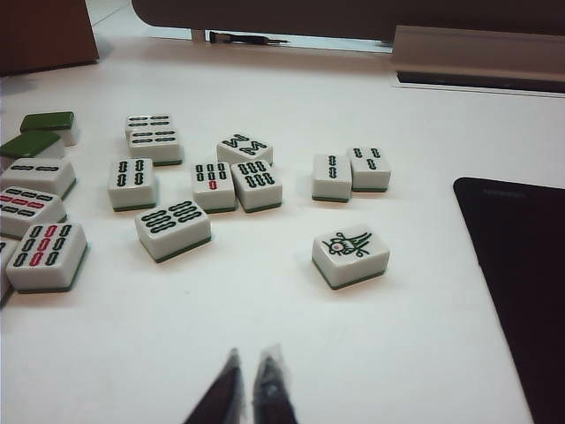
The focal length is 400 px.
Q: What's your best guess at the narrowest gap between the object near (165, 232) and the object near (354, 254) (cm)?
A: 8 centimetres
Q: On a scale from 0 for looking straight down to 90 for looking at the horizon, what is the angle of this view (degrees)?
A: 52°
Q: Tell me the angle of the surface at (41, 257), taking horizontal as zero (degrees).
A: 1°
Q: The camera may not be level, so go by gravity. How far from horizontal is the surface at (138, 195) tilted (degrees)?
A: 85°
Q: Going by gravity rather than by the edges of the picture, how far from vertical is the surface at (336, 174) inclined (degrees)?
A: 88°
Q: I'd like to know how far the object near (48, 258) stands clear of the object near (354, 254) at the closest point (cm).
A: 16 centimetres
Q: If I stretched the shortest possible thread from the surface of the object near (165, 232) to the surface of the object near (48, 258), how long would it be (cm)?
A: 3 centimetres
